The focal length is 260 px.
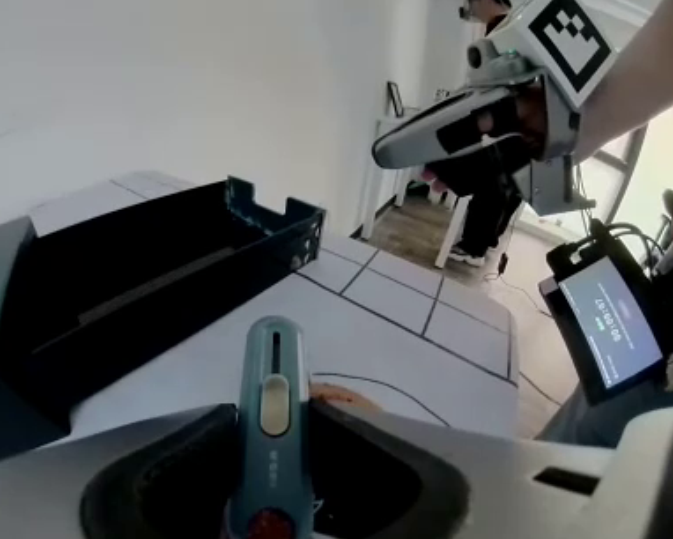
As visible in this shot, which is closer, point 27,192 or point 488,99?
point 488,99

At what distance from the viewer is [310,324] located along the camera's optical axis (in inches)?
7.13

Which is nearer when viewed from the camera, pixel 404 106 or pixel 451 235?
pixel 451 235

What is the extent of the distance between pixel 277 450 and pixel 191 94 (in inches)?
23.80

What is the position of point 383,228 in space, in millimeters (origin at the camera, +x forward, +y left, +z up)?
(1886, -328, 286)

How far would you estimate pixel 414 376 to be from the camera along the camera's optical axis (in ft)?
0.541

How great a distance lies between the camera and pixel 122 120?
32.6 centimetres

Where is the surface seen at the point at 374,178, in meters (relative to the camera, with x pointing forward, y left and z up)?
(1.545, -0.231, 0.524)

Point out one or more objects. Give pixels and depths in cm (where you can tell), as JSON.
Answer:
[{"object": "small lit screen", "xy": [605, 323]}, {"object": "open black box", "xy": [166, 268], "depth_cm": 22.7}, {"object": "teal utility knife", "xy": [270, 420], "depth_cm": 9.2}]

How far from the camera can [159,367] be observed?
0.413ft

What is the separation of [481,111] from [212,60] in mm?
550

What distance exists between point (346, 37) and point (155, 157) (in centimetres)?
86.4

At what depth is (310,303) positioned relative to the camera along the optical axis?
19.7 centimetres

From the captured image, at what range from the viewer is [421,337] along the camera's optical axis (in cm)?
19.3

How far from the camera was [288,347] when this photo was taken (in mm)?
113

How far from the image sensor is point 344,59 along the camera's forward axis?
2.865 ft

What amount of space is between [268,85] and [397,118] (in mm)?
947
